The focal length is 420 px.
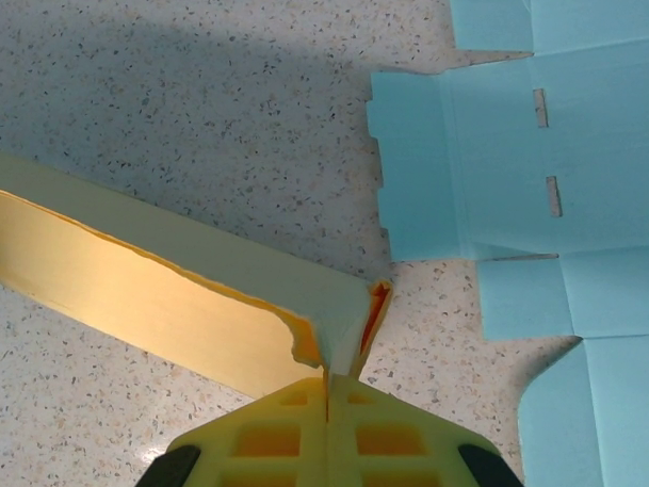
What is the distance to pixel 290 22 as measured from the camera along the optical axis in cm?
23.4

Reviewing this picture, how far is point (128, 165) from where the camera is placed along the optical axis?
0.242 meters

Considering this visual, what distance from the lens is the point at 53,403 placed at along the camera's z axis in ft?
0.768

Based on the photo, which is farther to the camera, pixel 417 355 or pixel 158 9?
pixel 158 9

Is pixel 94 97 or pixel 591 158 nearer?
pixel 591 158

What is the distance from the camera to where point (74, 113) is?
25.1 centimetres

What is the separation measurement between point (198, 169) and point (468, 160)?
14.5 centimetres

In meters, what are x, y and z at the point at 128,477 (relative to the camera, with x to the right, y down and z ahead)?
(-0.107, 0.127, 0.223)

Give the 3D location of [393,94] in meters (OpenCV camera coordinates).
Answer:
(0.035, -0.075, 0.210)

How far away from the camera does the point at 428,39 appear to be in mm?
220

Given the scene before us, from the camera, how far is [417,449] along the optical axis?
0.067 metres

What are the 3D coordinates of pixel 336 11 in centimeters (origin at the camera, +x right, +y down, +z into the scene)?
(0.6, -12.9, 23.0)

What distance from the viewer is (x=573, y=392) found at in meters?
0.188

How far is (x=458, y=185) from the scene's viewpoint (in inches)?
8.22

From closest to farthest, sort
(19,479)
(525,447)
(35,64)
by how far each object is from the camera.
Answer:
(525,447) < (19,479) < (35,64)

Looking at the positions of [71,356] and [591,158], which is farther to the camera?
[71,356]

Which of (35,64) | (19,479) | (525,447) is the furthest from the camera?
(35,64)

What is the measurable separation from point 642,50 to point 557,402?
0.173 meters

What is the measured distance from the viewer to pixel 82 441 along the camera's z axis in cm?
22.9

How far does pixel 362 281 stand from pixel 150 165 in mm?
139

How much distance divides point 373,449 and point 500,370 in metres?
0.150

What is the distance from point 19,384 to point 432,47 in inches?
11.79

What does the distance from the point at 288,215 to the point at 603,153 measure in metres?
0.158
